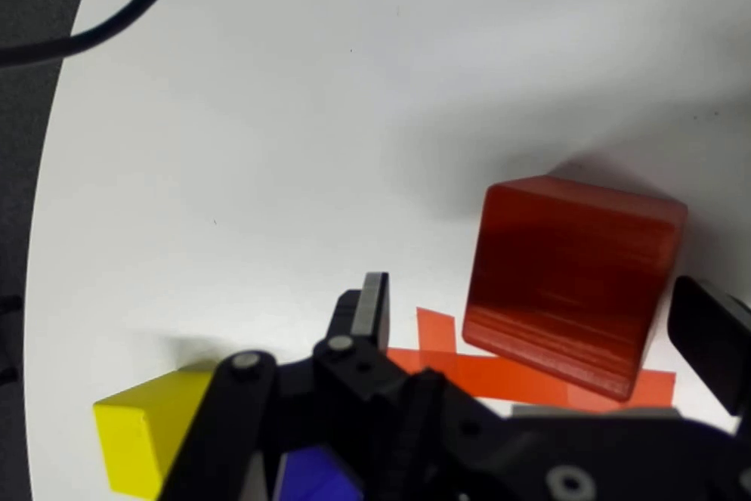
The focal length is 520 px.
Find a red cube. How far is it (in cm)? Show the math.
Pixel: (574, 274)
Endpoints: (474, 264), (659, 303)
Span in the image = √((659 - 474)² + (303 - 264)²) = 189 px
Actual span ≈ 5.2 cm
Depth = focal length × actual span / span in the image = 520 × 5.2 / 189 = 14.3 cm
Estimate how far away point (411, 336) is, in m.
0.227
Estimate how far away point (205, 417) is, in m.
0.090
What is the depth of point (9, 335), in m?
2.108
